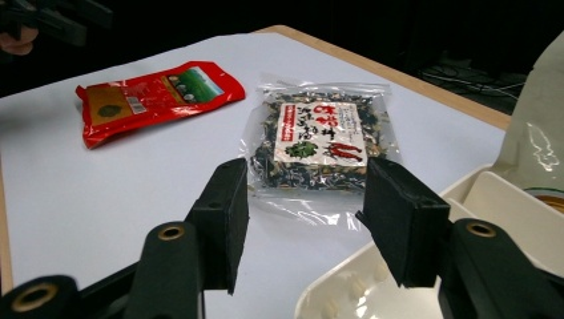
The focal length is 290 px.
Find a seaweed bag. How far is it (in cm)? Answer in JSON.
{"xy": [133, 103], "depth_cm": 39.8}
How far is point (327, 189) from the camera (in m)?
0.282
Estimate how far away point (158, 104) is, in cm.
40.2
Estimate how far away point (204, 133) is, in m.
0.371
